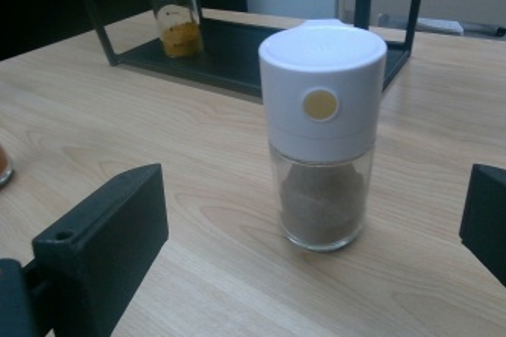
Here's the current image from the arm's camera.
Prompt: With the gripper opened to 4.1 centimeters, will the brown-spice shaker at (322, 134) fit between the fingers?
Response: no

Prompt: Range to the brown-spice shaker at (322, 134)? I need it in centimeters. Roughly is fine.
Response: about 16 centimeters

